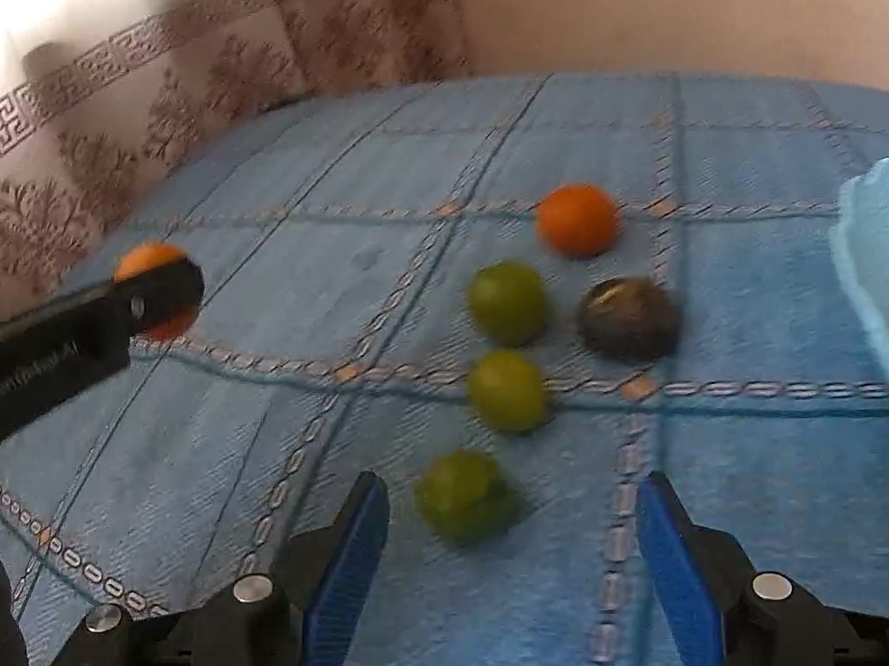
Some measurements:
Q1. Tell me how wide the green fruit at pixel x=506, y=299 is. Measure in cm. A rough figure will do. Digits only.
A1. 3

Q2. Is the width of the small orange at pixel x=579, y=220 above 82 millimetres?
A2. No.

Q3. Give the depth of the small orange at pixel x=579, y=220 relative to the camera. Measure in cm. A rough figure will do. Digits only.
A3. 25

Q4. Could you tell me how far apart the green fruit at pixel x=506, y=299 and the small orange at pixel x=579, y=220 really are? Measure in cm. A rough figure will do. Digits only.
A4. 6

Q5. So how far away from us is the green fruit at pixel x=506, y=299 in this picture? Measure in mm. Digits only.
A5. 214

